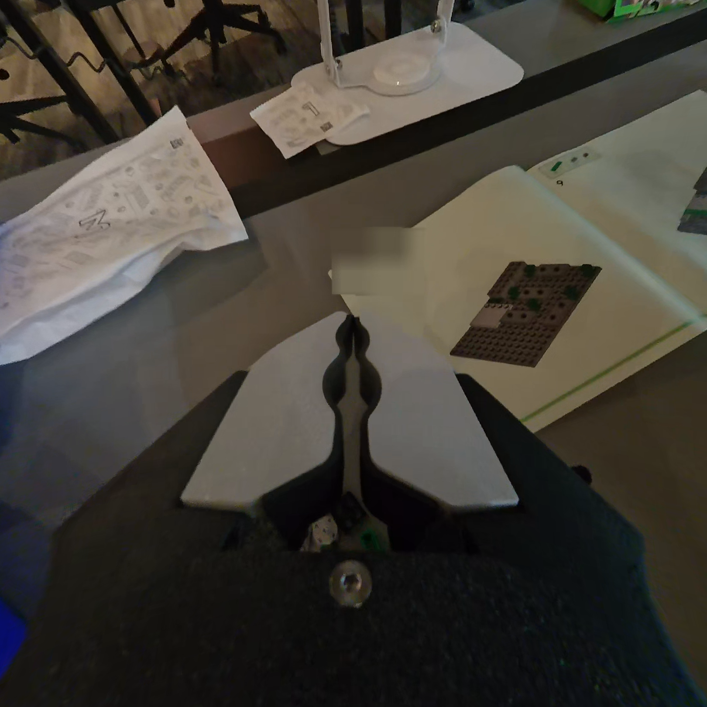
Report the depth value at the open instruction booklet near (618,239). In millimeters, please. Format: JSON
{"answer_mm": 254}
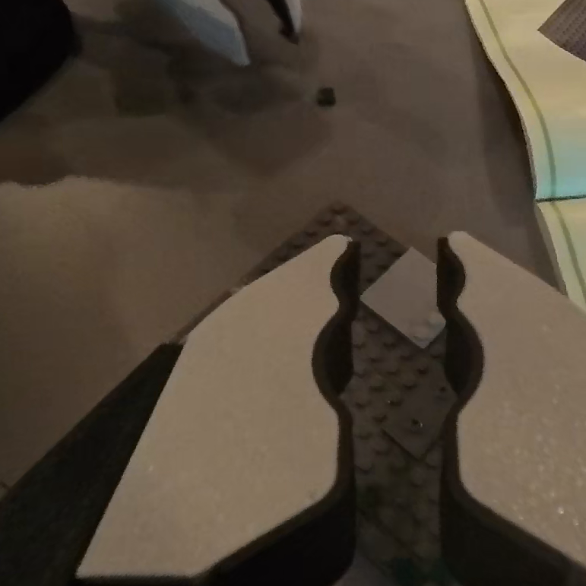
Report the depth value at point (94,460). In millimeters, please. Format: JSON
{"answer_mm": 82}
